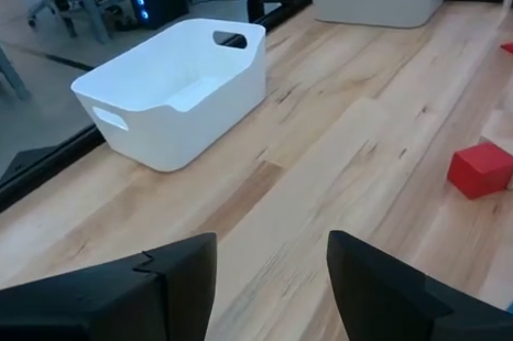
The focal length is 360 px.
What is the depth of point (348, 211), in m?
0.30
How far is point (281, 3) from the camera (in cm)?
65.6
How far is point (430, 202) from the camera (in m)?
0.29
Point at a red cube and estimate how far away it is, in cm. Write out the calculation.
Position in the image: (482, 166)
Edges: (455, 154), (506, 187)
Span in the image = √((506 − 455)² + (187 − 154)²) = 61 px
Physical span ≈ 4.7 cm
Depth = focal length × physical span / span in the image = 360 × 4.7 / 61 = 27.7 cm
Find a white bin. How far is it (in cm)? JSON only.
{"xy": [162, 121], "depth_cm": 33.2}
